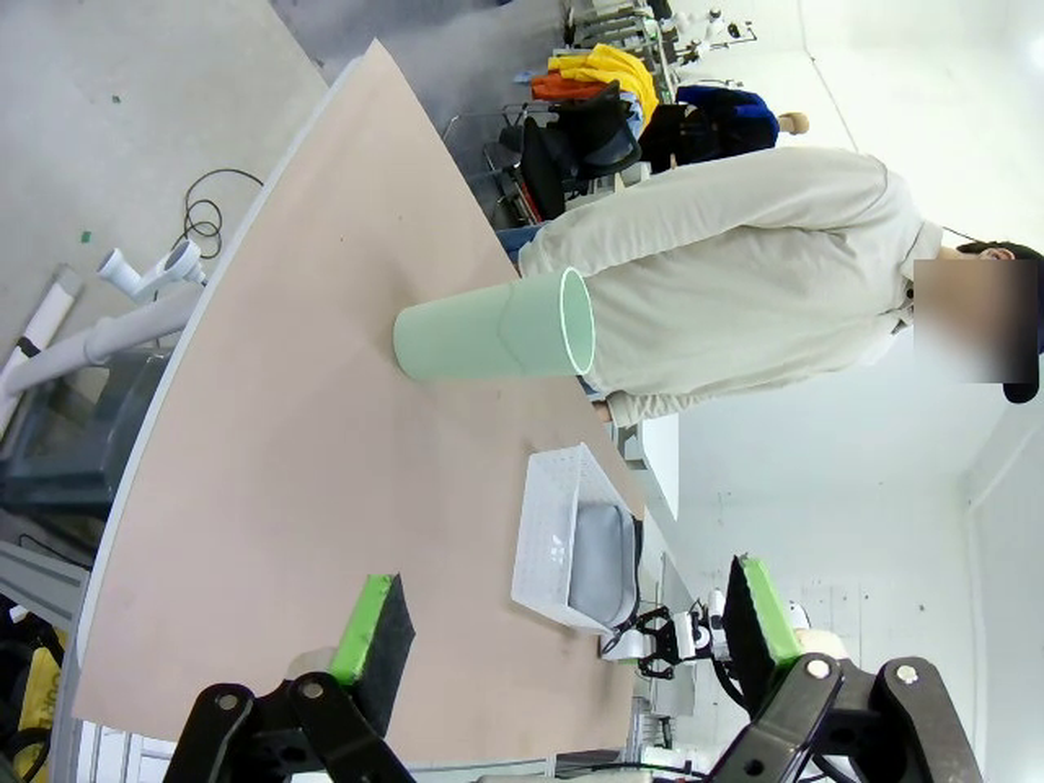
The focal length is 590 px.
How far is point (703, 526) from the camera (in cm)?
361.9
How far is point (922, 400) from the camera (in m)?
2.405
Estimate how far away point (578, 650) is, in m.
0.877
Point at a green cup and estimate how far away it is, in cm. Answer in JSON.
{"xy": [491, 335], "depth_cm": 45.6}
